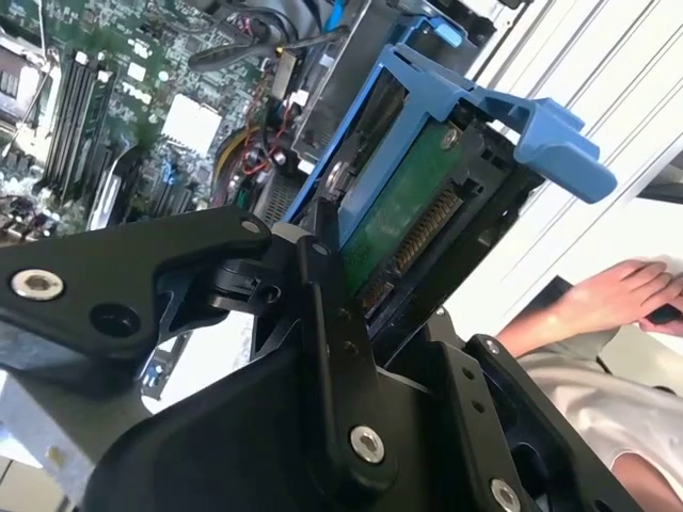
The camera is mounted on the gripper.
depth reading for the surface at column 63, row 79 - 0.373 m.
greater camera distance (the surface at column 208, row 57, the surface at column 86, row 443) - The surface at column 208, row 57.
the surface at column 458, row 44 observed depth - 0.240 m.
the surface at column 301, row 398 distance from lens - 0.076 m.
